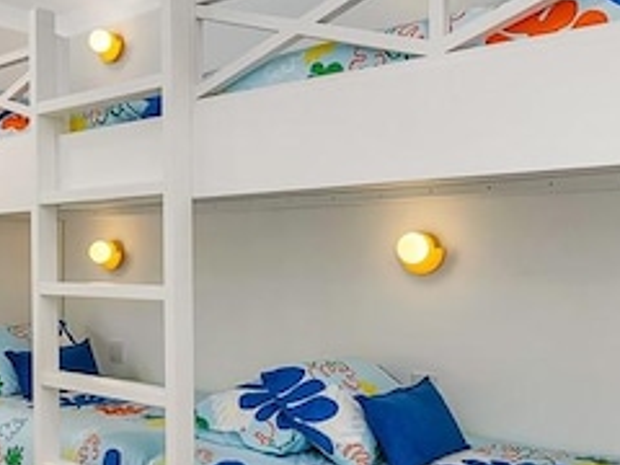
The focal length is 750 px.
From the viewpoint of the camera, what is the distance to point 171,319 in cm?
203

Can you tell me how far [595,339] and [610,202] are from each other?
1.44 feet

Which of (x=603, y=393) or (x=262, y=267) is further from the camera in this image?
(x=262, y=267)

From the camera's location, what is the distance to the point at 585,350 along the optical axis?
7.97 feet

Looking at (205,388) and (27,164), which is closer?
(27,164)

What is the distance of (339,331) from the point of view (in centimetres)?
301

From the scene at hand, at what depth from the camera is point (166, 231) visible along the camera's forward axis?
2.05 metres

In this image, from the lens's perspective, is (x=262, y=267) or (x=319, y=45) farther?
(x=262, y=267)

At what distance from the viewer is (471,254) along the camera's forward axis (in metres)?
2.69

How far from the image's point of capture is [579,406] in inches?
95.4

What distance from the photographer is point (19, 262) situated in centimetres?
414

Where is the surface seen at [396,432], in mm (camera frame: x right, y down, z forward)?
(251, 586, 2150)

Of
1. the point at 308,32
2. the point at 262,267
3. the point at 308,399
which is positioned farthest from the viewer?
the point at 262,267

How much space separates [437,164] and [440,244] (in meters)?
1.15

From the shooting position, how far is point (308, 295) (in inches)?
122

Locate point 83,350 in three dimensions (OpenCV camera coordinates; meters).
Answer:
(-1.10, 0.58, 3.61)

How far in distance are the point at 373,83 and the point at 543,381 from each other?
4.25 feet

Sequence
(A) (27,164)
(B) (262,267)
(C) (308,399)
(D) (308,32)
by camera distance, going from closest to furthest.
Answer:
1. (D) (308,32)
2. (C) (308,399)
3. (A) (27,164)
4. (B) (262,267)

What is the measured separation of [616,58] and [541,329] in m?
1.29

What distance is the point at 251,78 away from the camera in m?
2.08

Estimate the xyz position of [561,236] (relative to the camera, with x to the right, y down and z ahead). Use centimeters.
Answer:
(83, 2, 251)

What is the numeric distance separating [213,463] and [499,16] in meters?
1.44

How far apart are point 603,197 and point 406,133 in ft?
3.45
